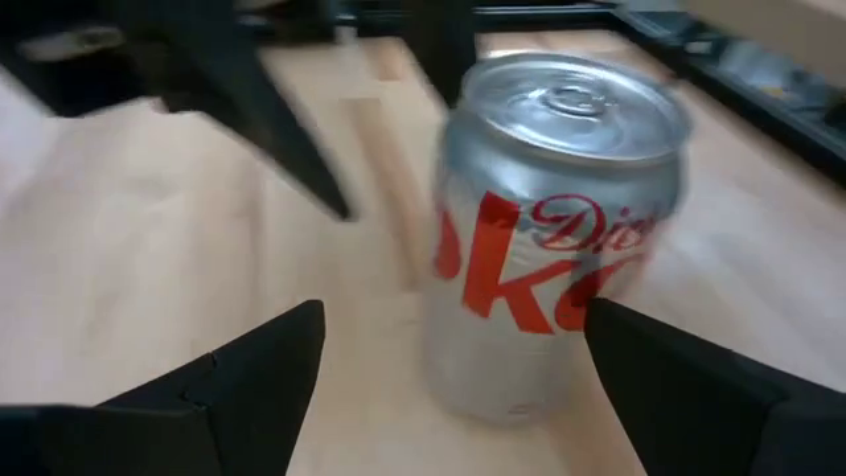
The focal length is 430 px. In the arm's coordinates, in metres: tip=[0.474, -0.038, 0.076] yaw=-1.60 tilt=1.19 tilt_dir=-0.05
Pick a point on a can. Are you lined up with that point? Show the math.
Can: pixel (549, 226)
Where the gripper would land if lowered vertically: (438, 444)
Gap right in the picture ≈ 0.016 m
Gap up in the picture ≈ 0.003 m
Picture right, in the arm's axes = (cos(yaw), sin(yaw)) = (cos(-1.60), sin(-1.60)) = (-0.029, -1.000)
Picture up, in the arm's axes = (-sin(yaw), cos(yaw)) = (1.000, -0.029)
Move = gap right × picture right + gap up × picture up = 0.016 × (-0.029, -1.000) + 0.003 × (1.000, -0.029) = (0.003, -0.016) m
New position = tip + move = (0.474, -0.038) + (0.003, -0.016) = (0.477, -0.054) m
Length of the move = √(0.003² + (-0.016)²) = 0.016 m
Lined up (within 0.02 m)? 0.016 < 0.02, so yes
